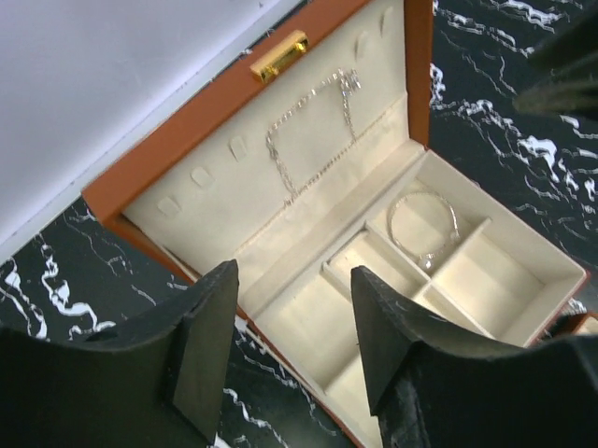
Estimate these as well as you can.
Annotating this image, I draw a line starting at the marble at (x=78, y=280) and ending at the gripper. Does it head left or right?
right
Starting at the camera, which would the arm touch after the longer straight move, the marble or the gold clasp?
the marble
A curtain drawn across the picture starting from the right side would cover which first, the marble or the gold clasp?
the gold clasp
